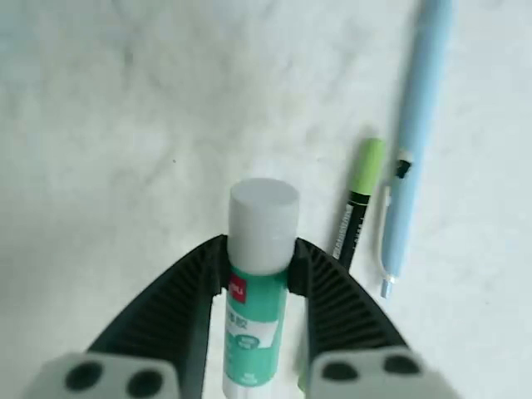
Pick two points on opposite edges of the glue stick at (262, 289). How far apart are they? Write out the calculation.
True span ~ 2.0 cm
Endpoints: (228, 287), (285, 291)
Span in pixels = sqrt((285 - 228)**2 + (291 - 287)**2) = 57 px
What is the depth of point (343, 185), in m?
0.19
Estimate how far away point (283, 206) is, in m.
0.12
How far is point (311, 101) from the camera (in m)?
0.17
